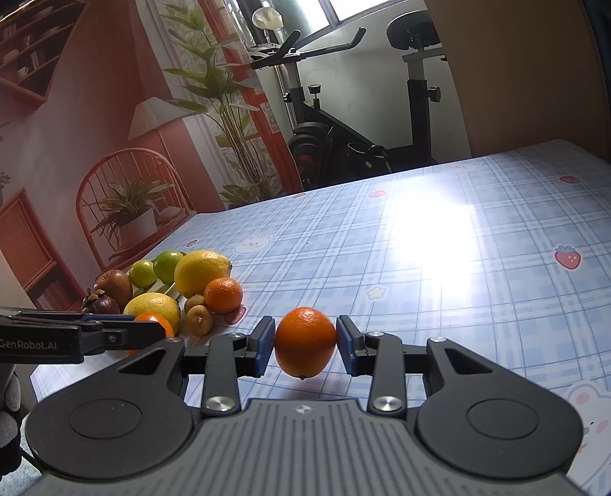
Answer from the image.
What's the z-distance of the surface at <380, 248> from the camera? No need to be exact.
The surface at <380, 248> lies at roughly 0.26 meters from the camera.
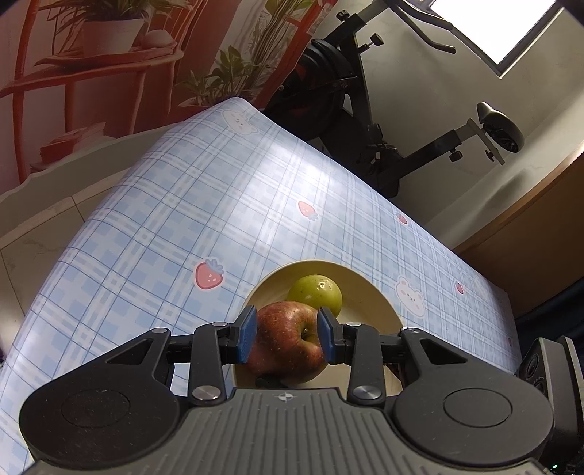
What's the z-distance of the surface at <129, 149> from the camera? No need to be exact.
The surface at <129, 149> lies at roughly 0.66 meters from the camera.
